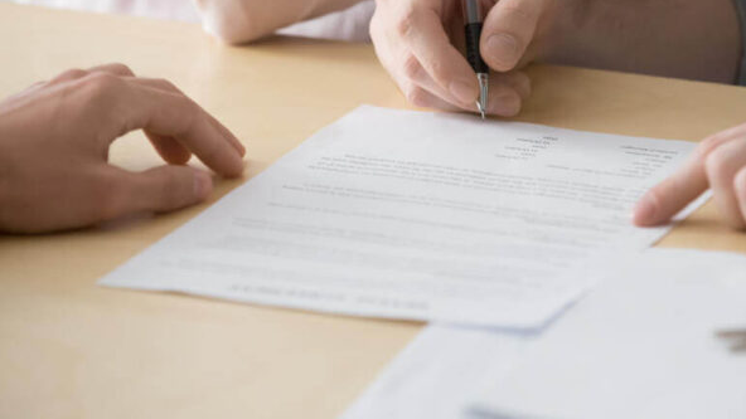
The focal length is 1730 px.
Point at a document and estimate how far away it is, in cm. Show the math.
Pixel: (418, 223)
Edge pixels: (106, 278), (691, 147)
Apparent size = sqrt((691 - 106)^2 + (278 - 147)^2) = 599 px
Physical size ≈ 29.9 cm
Depth = focal length * physical size / apparent size = 1730 * 29.9 / 599 = 86.4 cm
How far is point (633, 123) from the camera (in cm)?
99.4
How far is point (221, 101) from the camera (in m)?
1.035
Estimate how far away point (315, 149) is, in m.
0.959
